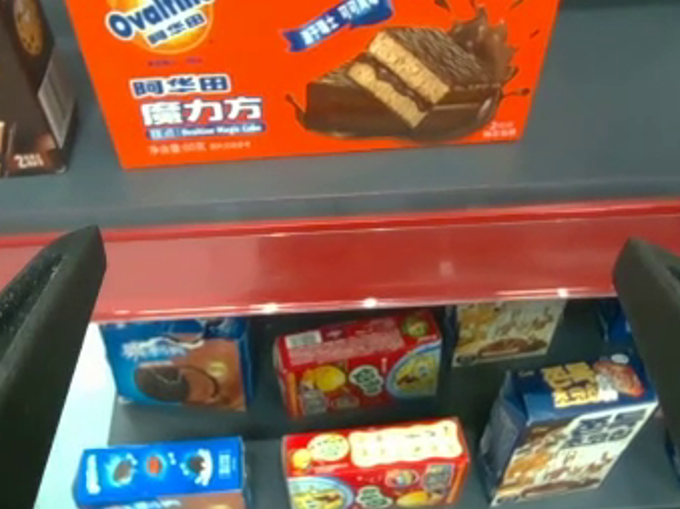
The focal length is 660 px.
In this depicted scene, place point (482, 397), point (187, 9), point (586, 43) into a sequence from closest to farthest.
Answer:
point (187, 9) → point (586, 43) → point (482, 397)

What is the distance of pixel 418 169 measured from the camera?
261 mm

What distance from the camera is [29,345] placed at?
93mm

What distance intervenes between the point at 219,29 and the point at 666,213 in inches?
6.99

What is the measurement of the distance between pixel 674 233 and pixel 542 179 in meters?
0.055

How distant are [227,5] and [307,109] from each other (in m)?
0.050

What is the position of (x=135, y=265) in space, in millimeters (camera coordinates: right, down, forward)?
(-80, 5, 251)

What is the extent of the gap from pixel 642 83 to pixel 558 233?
0.096 m

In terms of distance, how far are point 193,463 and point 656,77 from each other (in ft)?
1.310

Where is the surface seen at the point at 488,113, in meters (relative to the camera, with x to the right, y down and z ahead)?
(0.057, -0.054, 0.261)

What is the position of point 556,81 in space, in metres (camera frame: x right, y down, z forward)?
(0.095, -0.076, 0.300)

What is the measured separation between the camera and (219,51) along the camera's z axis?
0.231m

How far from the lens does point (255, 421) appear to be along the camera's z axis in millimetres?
609

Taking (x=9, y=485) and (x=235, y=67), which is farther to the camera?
(x=235, y=67)

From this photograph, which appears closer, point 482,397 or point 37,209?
point 37,209

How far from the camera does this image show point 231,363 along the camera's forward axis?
578 millimetres

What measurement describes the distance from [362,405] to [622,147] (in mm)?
397

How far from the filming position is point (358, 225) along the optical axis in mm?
246

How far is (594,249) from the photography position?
0.843 ft

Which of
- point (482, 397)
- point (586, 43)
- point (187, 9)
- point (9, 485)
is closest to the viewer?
point (9, 485)

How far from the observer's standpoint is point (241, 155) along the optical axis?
0.264 metres

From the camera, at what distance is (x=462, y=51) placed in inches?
9.45

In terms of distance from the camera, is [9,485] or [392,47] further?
[392,47]
